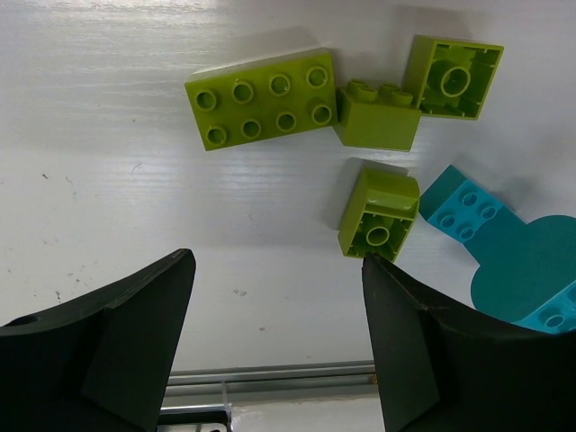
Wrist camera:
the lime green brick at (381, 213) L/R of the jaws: Right.
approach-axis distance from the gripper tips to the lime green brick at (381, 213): 3.8 cm.
